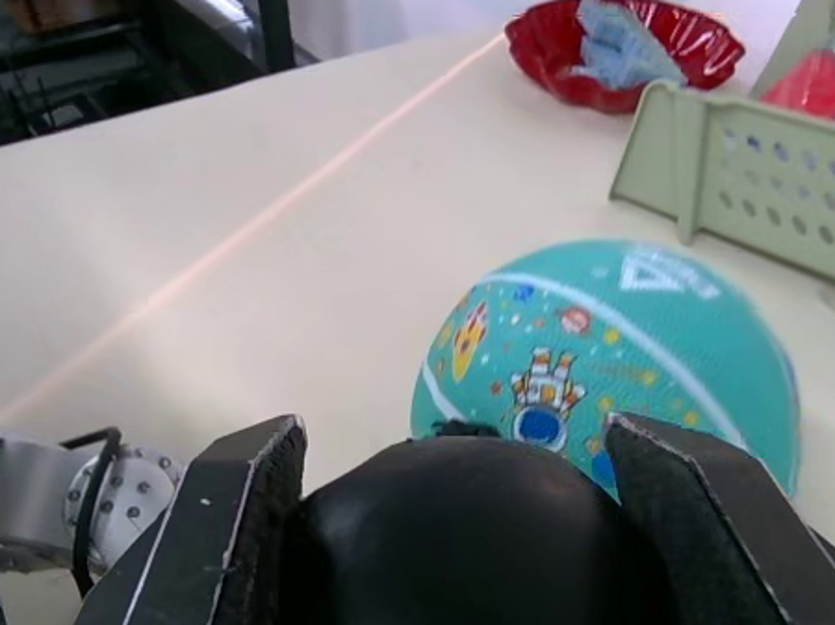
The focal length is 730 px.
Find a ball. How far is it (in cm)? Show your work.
Location: (579, 332)
Edge pixels: (422, 367), (791, 367)
Apparent span = 791 − 422 = 369 px
True span ≈ 15.4 cm
Distance = focal length × true span ÷ apparent span = 730 × 15.4 ÷ 369 = 30.5 cm
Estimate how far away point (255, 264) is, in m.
0.571
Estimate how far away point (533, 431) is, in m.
0.290
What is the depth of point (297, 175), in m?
0.659
